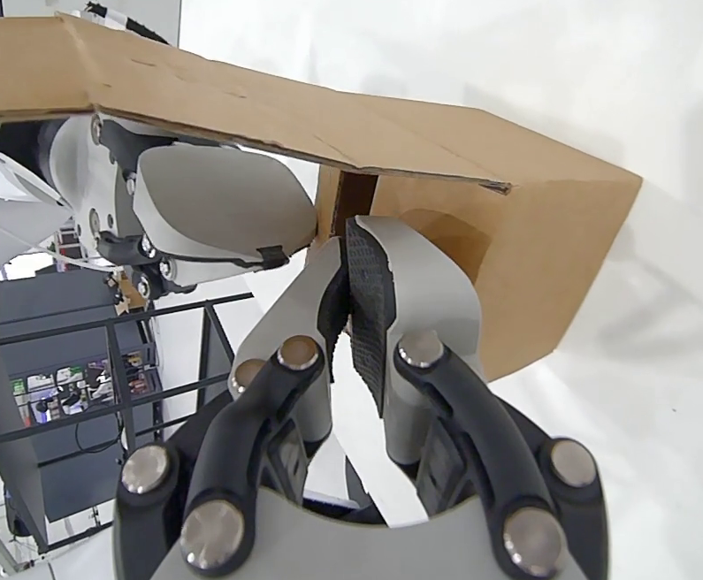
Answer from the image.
Input: How long would a straight line from the surface at <485, 192> to the surface at <653, 302> be (centimeters)?
Output: 9.7
Input: Along the camera's optical axis, how much farther is the surface at <224, 203> than the surface at <485, 192> (centimeters)?
Output: 4.6
Input: What distance separates the surface at <161, 362> from the surface at <417, 403> (centimeters)?
Output: 496.1
Input: Please tell me the depth of the surface at <430, 64> as seen from the camera. Give it in centimeters.
Output: 20.6
Input: what is distance of the surface at <653, 302> to the camera
Give it in centimeters.
Output: 14.2
Input: Check whether the surface at <358, 436> lies at a greater depth than the surface at <417, 403>. Reply YES or NO.
Output: YES
